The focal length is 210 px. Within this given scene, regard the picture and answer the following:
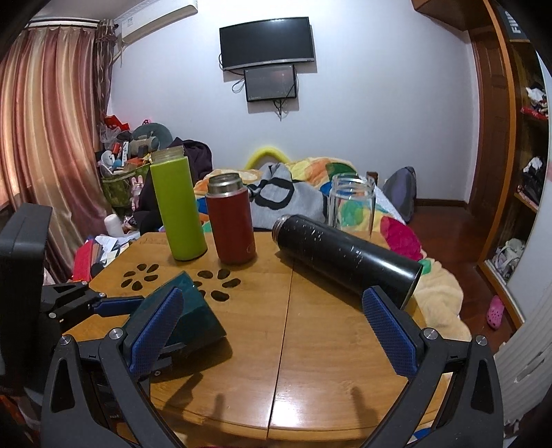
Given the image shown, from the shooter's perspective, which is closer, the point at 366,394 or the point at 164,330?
the point at 164,330

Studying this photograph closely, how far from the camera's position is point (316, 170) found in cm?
95.3

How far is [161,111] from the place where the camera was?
163.7 cm

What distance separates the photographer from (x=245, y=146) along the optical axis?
177.0 centimetres

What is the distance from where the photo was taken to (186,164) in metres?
0.293

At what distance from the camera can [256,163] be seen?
181.8 cm

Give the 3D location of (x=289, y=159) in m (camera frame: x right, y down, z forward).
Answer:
(0.161, -0.600, 1.782)

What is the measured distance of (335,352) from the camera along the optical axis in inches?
6.83

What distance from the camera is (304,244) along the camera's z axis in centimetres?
26.5

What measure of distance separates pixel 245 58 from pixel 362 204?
1733 mm

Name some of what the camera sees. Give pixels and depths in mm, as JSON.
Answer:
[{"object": "desk", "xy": [328, 327], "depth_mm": 200}]

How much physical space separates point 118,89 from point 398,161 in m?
2.979

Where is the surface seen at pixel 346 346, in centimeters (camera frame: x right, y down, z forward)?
(7.4, 11.5, 17.7)

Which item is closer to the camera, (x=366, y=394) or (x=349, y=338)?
(x=366, y=394)

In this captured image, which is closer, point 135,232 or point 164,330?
point 164,330

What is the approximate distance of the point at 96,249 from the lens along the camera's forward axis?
0.688 metres

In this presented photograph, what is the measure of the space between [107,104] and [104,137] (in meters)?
0.450

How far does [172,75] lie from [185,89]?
9.00 inches
